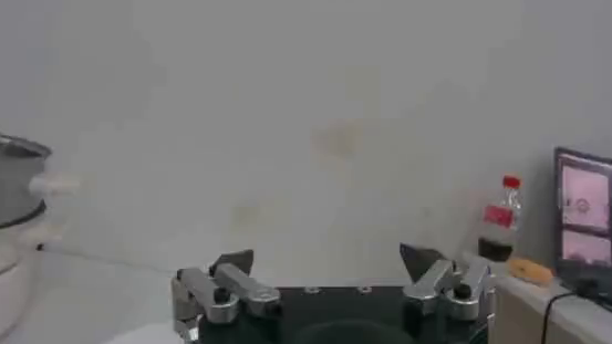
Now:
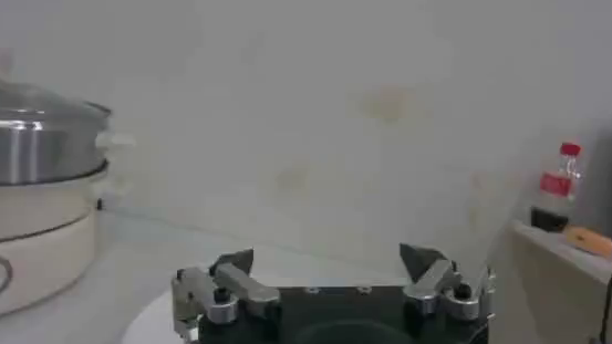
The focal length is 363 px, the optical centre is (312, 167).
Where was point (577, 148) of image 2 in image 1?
[517, 181]
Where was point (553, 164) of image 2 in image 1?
[496, 196]
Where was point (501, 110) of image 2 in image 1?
[448, 145]
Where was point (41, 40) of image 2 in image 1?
out of view
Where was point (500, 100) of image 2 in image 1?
[447, 135]
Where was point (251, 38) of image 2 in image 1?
[205, 74]
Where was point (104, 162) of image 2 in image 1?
[41, 205]
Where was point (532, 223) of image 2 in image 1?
[480, 254]
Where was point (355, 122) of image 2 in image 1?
[309, 157]
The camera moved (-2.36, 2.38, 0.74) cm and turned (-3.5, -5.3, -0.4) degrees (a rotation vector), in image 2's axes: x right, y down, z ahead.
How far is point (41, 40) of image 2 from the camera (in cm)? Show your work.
Match in image 1: out of view, so can't triangulate
Estimated depth ≈ 68.1 cm
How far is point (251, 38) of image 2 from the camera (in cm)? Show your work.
Match in image 1: (205, 74)
Lens distortion: small
Without the rotation = (205, 74) rotated by (3.5, 5.3, 0.4) degrees = (240, 52)
Parallax in y = 52 - 38 = 14 px
Pixels from centre = 52 - 167 = -115 px
Depth = (focal length × move down - pixels from centre × move ahead) / parallax = (363 × 2.38 - (-115) × 0.74) / 14 = (863.94 - (-85.1)) / 14 = 949.04 / 14 = 67.8 cm
